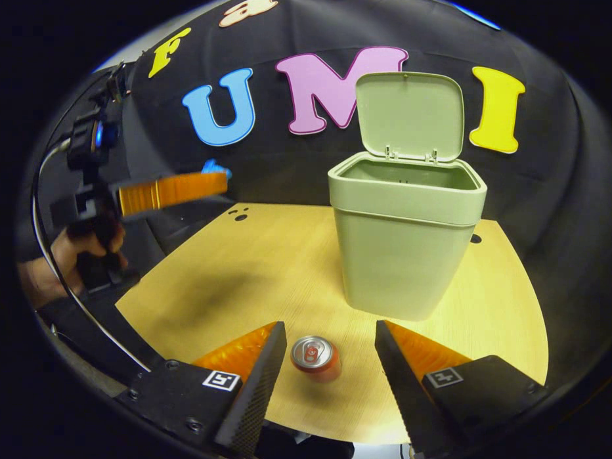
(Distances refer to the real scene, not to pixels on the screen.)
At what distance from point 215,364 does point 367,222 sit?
0.716ft

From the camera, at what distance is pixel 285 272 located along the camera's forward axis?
49.5 cm

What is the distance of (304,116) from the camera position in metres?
0.509

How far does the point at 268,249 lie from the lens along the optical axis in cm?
59.5

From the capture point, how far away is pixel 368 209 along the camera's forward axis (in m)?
0.229

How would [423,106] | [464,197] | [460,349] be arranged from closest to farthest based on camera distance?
[464,197], [460,349], [423,106]

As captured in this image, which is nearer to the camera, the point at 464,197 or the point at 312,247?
the point at 464,197

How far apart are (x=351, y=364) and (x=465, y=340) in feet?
0.661

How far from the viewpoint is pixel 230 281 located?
496 millimetres

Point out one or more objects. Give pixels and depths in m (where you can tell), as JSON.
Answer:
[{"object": "paper", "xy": [215, 168]}, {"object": "pale green bin", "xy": [405, 244], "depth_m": 0.226}, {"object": "orange pop can", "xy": [315, 356], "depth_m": 0.184}, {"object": "round wooden table", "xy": [261, 270], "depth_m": 0.515}]

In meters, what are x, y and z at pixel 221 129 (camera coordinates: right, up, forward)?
(-0.296, 0.385, 0.602)

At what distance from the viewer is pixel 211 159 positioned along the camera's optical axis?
736mm

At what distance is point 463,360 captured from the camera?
63 millimetres

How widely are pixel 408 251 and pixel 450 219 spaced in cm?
7.0

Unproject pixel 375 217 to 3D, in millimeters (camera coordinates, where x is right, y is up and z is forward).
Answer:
(78, 16, 229)

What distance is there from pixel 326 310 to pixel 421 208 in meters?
0.279

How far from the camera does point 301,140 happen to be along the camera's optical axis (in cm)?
57.8

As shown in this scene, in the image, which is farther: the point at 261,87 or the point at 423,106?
the point at 261,87
